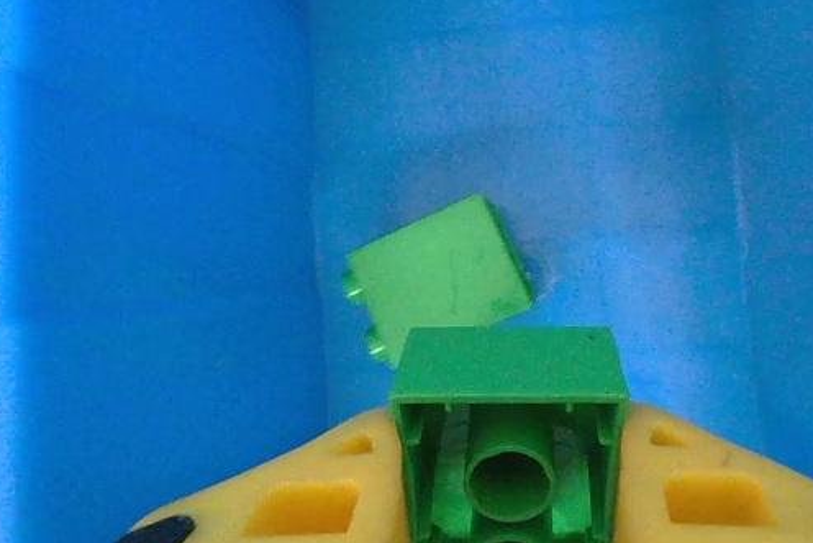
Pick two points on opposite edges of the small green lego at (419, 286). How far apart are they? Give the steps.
True size ≈ 4.0 cm
Edges: (367, 309), (511, 247)
Size in the image = √((511 − 367)² + (309 − 247)²) = 157 px
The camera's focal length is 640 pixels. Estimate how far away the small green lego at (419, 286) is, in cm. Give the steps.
Distance from the camera = focal length × true size / size in the image = 640 × 4.0 / 157 = 16.3 cm
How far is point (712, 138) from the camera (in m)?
0.188
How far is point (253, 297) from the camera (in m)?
0.157
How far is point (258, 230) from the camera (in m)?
0.162
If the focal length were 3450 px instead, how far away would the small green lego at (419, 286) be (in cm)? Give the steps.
Distance from the camera = focal length × true size / size in the image = 3450 × 4.0 / 157 = 87.9 cm
